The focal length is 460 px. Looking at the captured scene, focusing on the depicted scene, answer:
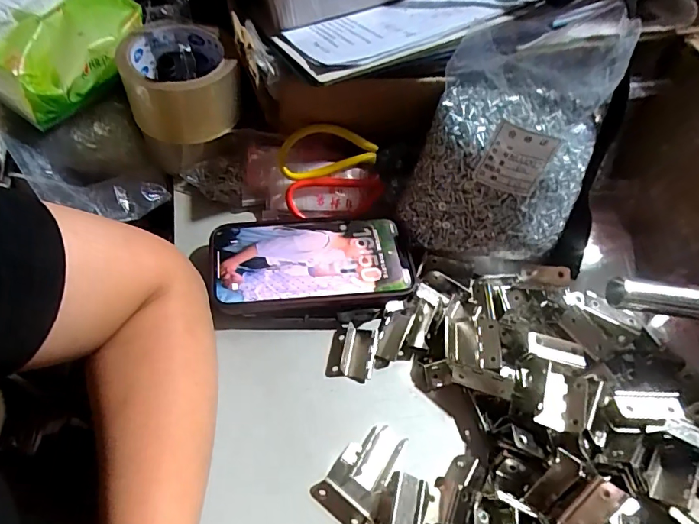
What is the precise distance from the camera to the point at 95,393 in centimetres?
26.0

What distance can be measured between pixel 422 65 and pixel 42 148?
331 millimetres

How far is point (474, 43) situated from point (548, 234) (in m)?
0.161

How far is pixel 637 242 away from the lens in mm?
421

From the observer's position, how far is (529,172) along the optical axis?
333mm

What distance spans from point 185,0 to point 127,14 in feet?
0.235

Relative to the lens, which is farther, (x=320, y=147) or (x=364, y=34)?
(x=320, y=147)

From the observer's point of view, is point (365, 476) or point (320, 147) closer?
point (365, 476)

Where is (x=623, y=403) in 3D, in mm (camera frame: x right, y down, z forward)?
(175, 91, 310)

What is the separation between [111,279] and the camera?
252 mm

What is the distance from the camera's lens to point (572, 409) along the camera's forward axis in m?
0.317

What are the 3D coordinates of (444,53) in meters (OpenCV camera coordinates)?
(0.069, -0.153, 0.340)

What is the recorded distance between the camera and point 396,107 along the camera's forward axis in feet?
1.265

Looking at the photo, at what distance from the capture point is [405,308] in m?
0.389

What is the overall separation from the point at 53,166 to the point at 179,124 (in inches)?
5.10

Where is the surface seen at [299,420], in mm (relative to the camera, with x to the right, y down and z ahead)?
(-37, 114, 325)

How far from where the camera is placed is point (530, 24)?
0.351 m

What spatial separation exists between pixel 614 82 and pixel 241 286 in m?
0.288

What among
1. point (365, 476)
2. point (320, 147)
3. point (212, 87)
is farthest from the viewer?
point (320, 147)

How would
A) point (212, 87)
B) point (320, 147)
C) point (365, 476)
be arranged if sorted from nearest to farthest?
point (365, 476), point (212, 87), point (320, 147)

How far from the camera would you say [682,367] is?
0.363 metres

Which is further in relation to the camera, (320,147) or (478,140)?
(320,147)

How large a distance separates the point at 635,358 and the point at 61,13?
515 mm
